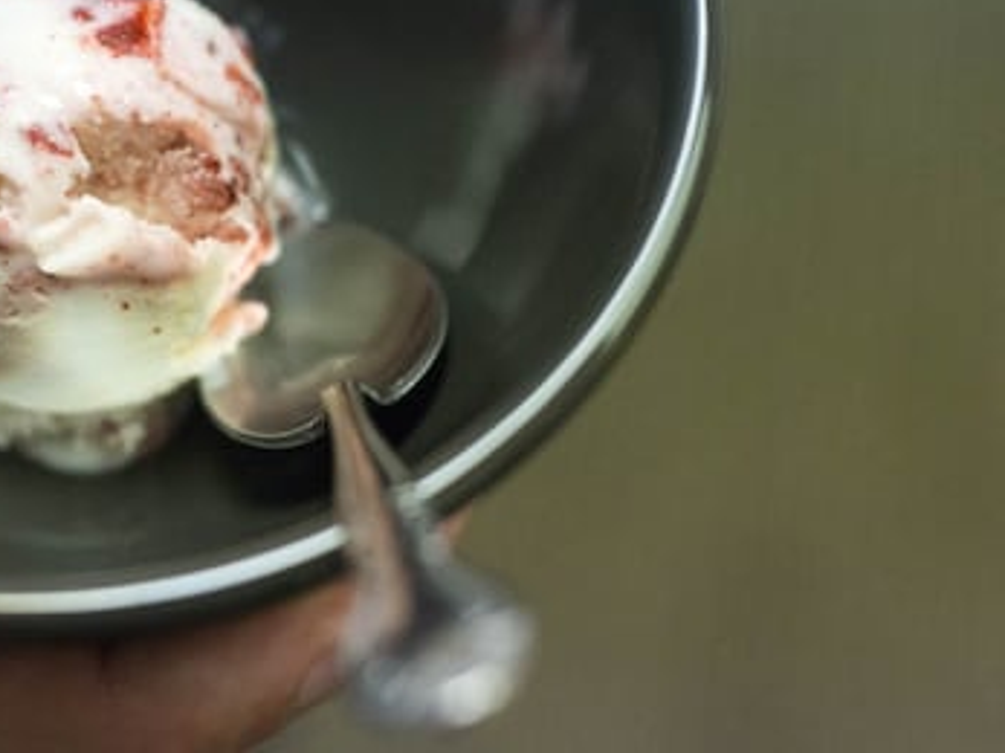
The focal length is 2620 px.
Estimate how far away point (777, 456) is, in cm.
40.1
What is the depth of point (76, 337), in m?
0.330
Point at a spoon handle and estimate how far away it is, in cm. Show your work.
Location: (415, 595)
Endpoints: (328, 386), (467, 725)
Apparent span = √((467 − 328)² + (725 − 386)²) = 366 px
Physical span ≈ 3.6 cm
Depth = focal length × physical span ÷ apparent span = 2620 × 3.6 ÷ 366 = 25.8 cm
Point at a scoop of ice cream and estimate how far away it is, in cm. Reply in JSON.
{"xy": [68, 201], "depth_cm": 32.7}
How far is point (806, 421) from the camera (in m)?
0.402
